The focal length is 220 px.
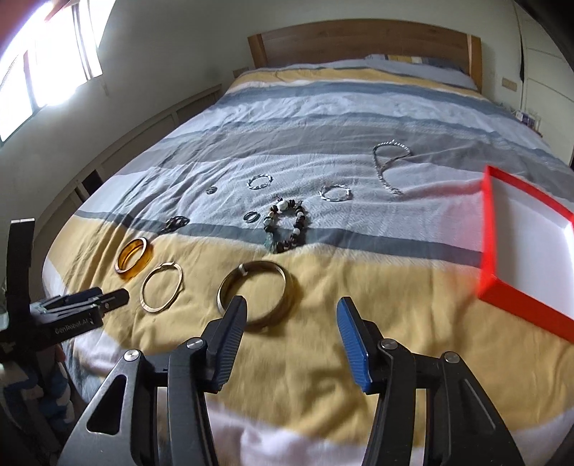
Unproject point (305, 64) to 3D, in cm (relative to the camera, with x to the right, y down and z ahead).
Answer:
(9.1, -121.4, 112.9)

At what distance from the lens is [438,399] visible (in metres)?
0.048

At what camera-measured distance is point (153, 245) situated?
0.938 feet

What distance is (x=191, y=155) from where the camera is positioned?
1.607ft

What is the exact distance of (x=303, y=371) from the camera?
14.2 cm

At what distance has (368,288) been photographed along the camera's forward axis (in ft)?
0.607

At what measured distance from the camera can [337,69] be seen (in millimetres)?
1017

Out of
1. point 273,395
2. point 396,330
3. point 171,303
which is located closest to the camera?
point 273,395

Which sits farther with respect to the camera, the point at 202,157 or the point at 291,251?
the point at 202,157

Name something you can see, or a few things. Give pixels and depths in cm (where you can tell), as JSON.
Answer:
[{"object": "dark brown bangle", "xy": [253, 294]}, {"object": "beaded bracelet", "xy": [285, 224]}, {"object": "wooden headboard", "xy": [359, 39]}, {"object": "silver chain", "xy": [387, 161]}, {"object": "striped duvet", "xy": [323, 118], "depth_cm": 49.7}, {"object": "low wall ledge", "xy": [144, 133], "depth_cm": 114.4}]

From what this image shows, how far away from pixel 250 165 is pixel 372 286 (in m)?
0.304

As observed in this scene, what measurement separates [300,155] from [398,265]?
0.862 ft

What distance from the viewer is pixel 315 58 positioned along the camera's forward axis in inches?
49.19

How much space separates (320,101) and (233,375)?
2.583ft

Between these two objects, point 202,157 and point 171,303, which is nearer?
point 171,303

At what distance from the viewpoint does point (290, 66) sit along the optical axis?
1.157m

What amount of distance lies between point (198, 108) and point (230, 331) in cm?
207.5

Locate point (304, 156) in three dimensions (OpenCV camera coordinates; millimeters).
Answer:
(22, -154, 366)
